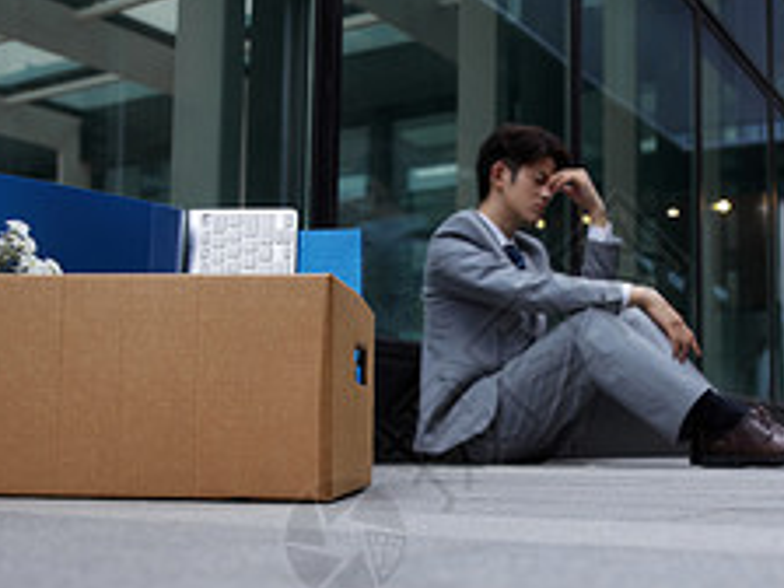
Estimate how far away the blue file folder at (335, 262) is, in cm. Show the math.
Opposite edges: (359, 228), (359, 294)
Physical span: about 14.1 cm
Apparent span = 294 - 228 = 66 px
Focal length: about 1060 px
Depth = focal length * physical span / apparent span = 1060 * 14.1 / 66 = 226.5 cm
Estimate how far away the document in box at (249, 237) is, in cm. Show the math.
Opposite edges: (186, 239), (299, 239)
Physical span: about 22.5 cm
Apparent span = 299 - 186 = 113 px
Depth = focal length * physical span / apparent span = 1060 * 22.5 / 113 = 211.1 cm
